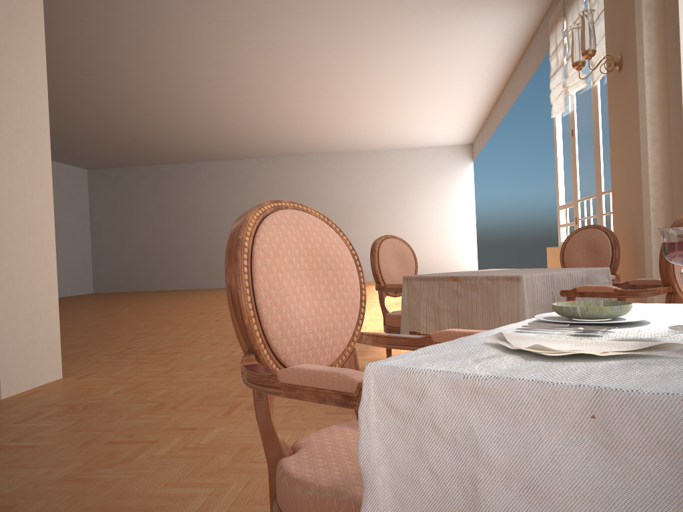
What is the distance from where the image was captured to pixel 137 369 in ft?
15.1

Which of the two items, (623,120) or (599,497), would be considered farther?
(623,120)

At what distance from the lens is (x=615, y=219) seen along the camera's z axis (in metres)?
3.99

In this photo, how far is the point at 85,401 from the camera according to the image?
11.7 ft

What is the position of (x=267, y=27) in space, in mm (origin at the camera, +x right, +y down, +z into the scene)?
(-1023, -3242, 8138)

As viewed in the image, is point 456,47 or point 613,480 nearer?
point 613,480

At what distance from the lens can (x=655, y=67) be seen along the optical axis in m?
3.46

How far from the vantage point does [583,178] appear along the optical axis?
21.0 feet

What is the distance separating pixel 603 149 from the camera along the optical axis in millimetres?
5709

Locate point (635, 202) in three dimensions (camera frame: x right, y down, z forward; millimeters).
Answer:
(1800, -373, 3622)

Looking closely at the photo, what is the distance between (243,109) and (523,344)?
490 inches

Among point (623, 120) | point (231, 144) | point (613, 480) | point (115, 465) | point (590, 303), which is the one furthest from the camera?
point (231, 144)

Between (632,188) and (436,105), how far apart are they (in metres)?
9.64

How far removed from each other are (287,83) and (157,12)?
11.5 ft

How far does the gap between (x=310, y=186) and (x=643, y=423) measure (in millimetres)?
18013

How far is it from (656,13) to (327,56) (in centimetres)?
656

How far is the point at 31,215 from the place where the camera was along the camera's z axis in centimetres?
410

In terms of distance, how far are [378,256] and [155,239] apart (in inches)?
642

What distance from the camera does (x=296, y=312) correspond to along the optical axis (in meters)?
1.22

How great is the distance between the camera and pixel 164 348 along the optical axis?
5686 mm

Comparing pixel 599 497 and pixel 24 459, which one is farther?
pixel 24 459

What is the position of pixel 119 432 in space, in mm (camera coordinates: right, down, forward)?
(-1072, 818, 2860)

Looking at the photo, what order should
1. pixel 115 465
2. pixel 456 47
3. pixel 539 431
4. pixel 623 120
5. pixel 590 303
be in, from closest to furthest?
pixel 539 431 → pixel 590 303 → pixel 115 465 → pixel 623 120 → pixel 456 47
